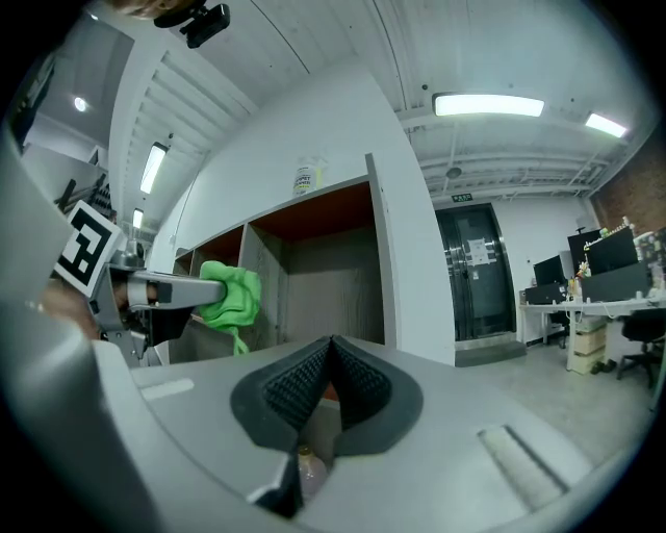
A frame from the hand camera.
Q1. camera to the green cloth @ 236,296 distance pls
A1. From the lens, the green cloth @ 236,296 is about 17.1 centimetres away.

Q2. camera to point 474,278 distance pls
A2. From the lens, point 474,278 is about 217.9 centimetres away.

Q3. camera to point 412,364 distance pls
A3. From the lens, point 412,364 is about 6.7 centimetres away.

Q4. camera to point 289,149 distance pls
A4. From the lens, point 289,149 is about 52.8 centimetres away.

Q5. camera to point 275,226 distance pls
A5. From the lens, point 275,226 is about 31.4 centimetres away.

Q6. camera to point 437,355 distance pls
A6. From the lens, point 437,355 is about 21.2 centimetres away.

